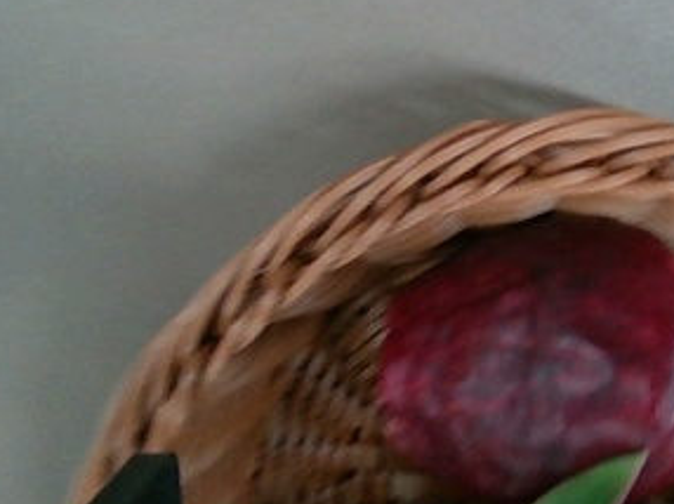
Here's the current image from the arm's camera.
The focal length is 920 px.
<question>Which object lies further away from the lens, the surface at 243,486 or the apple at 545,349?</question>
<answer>Looks like the surface at 243,486.</answer>
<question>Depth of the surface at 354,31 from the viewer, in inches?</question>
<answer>Somewhere near 10.1 in.</answer>
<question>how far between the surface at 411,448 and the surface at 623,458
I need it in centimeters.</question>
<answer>I get 5.3 cm.</answer>
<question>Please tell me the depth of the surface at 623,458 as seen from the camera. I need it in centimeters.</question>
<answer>Looks like 19.9 cm.</answer>
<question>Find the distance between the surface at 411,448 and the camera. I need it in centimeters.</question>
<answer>Estimated at 22.8 cm.</answer>
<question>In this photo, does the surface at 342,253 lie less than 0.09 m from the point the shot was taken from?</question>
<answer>no</answer>
